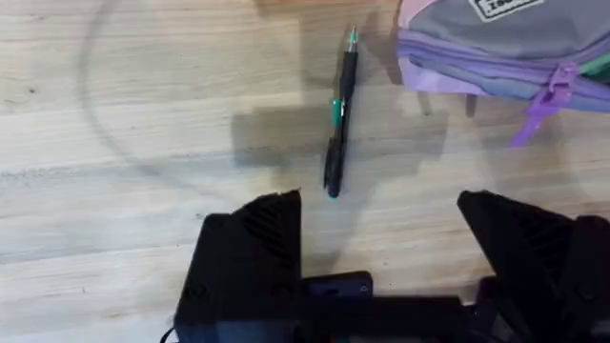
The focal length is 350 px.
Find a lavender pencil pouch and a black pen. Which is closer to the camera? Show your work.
Lavender pencil pouch: pixel (518, 49), depth ≈ 20.3 cm
Black pen: pixel (341, 104), depth ≈ 28.6 cm
Depths: 20.3 < 28.6
Closer: lavender pencil pouch
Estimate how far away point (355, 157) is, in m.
0.316
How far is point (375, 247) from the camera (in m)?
0.360
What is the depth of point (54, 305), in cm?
34.9
